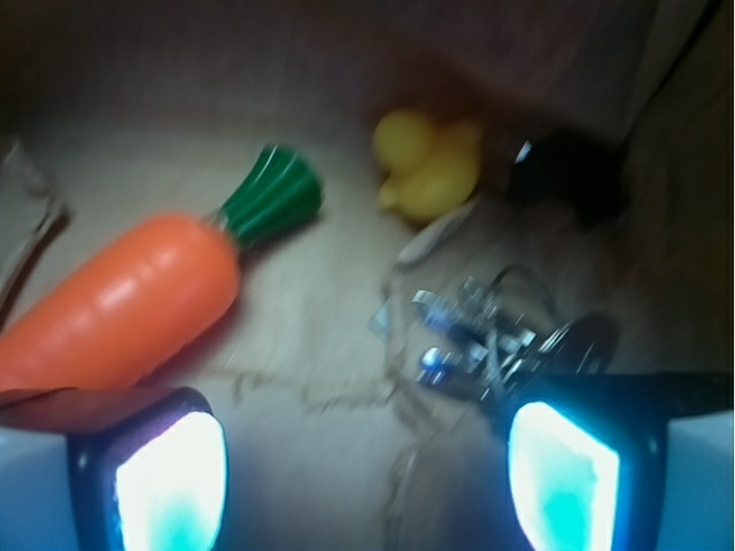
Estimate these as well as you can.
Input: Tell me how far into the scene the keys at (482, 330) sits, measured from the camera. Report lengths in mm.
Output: 112 millimetres
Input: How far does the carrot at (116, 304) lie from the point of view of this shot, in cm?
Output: 7 centimetres
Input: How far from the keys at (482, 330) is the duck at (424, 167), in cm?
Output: 5 centimetres
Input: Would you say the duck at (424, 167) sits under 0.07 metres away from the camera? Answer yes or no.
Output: No
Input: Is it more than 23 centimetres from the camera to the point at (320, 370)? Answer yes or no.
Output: No
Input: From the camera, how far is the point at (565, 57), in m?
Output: 0.07 metres
